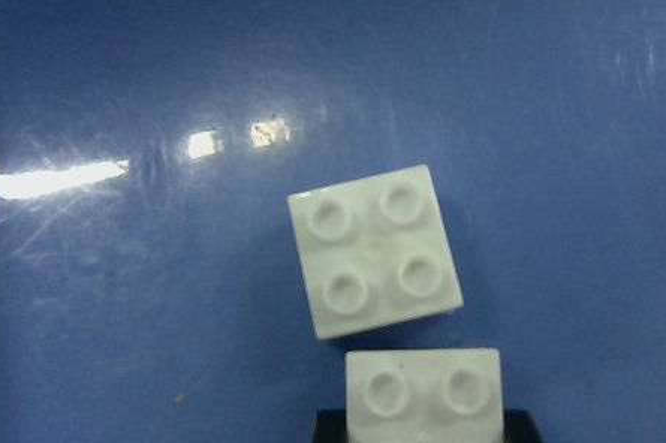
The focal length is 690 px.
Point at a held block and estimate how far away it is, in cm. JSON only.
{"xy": [424, 433], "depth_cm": 14.1}
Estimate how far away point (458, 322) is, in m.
0.16
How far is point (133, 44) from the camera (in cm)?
18.2
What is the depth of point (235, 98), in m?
0.18
